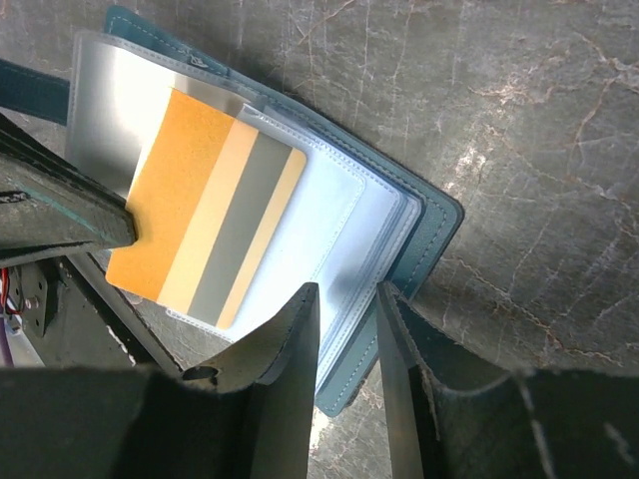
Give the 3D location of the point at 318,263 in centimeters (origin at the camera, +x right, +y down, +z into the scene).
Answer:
(0.0, 0.9, 16.2)

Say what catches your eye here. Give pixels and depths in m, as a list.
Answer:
- gold credit card [201, 225]: 0.167 m

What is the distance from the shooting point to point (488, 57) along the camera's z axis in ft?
0.39

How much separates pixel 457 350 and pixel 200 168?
11.2 cm

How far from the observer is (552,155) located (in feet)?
0.37

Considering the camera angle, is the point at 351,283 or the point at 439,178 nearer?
the point at 439,178

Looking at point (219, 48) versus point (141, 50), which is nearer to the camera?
point (141, 50)

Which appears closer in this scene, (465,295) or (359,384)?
(465,295)

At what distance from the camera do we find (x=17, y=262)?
16.4 centimetres

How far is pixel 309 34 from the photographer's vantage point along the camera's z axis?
0.16 meters

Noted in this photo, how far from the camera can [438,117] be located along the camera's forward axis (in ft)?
0.43

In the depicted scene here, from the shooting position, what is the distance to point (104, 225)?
0.534ft

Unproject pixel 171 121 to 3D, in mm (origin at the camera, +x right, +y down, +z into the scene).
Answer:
(-50, -40, 151)

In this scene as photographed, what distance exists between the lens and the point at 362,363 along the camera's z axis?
165mm

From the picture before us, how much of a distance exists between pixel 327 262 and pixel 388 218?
31 millimetres

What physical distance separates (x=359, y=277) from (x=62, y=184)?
108 millimetres

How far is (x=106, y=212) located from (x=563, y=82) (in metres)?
0.15

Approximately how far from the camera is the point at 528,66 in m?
0.11
